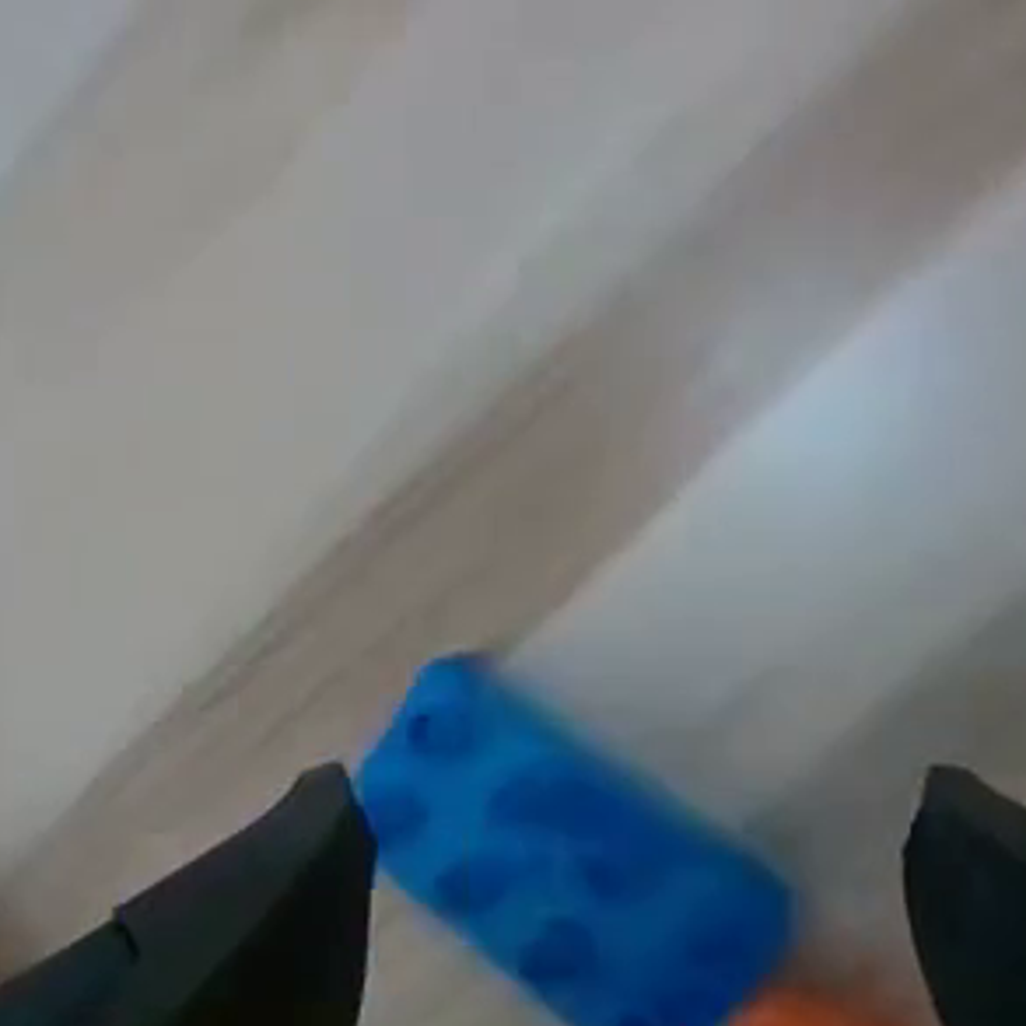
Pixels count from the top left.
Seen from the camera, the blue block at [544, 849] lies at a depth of 6 inches.
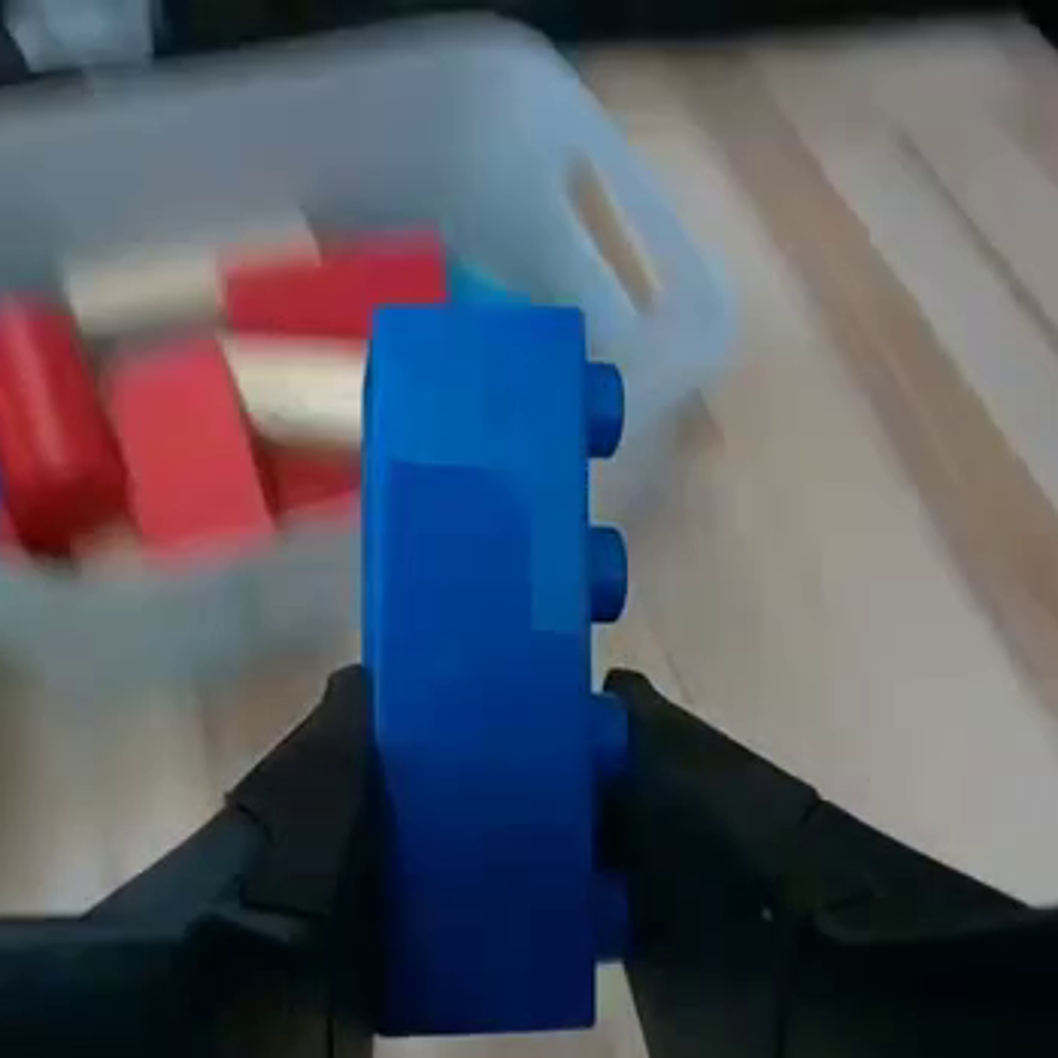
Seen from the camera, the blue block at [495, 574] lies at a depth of 3 inches.
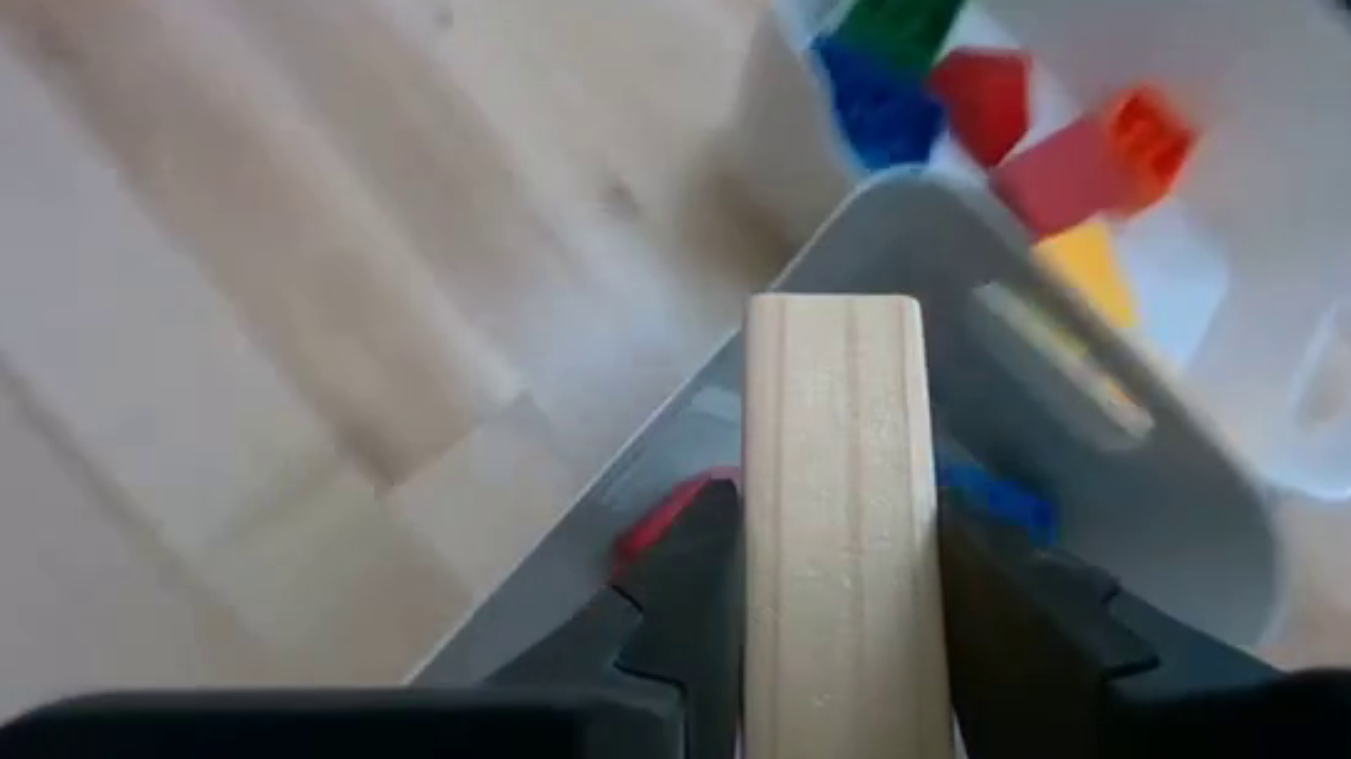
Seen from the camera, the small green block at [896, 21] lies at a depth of 10 inches.
